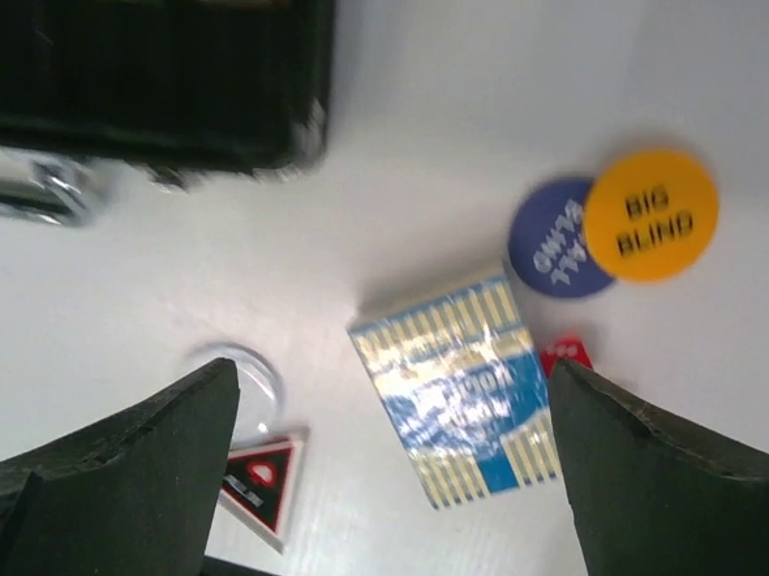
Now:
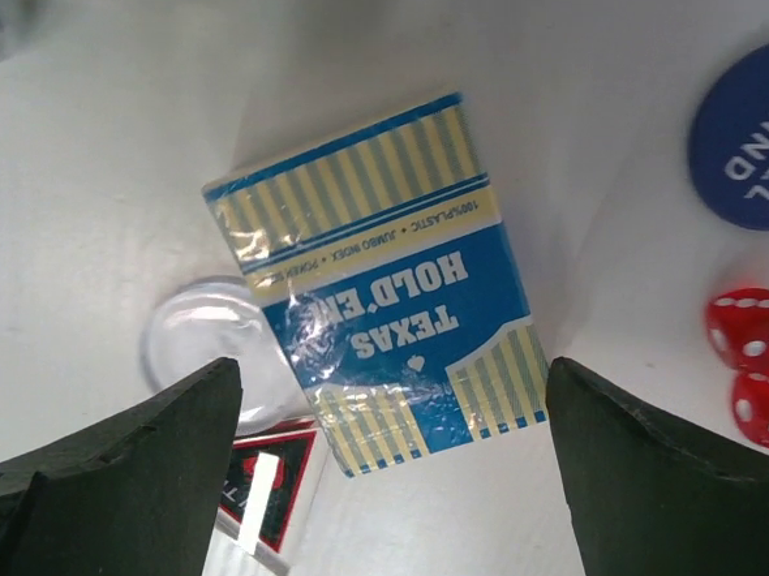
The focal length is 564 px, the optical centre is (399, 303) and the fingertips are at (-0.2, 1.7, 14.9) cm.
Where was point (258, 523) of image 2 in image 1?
[259, 511]
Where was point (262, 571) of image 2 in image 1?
[264, 546]
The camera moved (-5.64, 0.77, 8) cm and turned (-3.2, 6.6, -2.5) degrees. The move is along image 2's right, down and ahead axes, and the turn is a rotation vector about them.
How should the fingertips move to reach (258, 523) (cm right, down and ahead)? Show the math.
Match in image 1: (259, 511)
Lens distortion: small
Corrected for the turn = (259, 511) rotated by (3.2, -6.6, 2.5) degrees = (182, 475)
Shift in x = 182 - 258 = -76 px
Pixels from centre = 182 - 399 = -217 px
Depth = (focal length * move right - pixels from centre * move ahead) / shift = (564 * (-5.64) - (-217) * 8) / (-76) = (-3180.96 - (-1736)) / (-76) = -1444.96 / (-76) = 19.0 cm
Right of the camera = (x - centre x) * depth / focal length = (258 - 399) * 19.0 / 564 = -4.8 cm
Down from the camera = (y - centre y) * depth / focal length = (523 - 303) * 19.0 / 564 = 7.4 cm
Offset = (right, down, depth) - fingertips = (-4.8, 7.4, 19.0) - (-0.2, 1.7, 14.9) = (-4.6, 5.7, 4.1) cm
Between the fingers? no
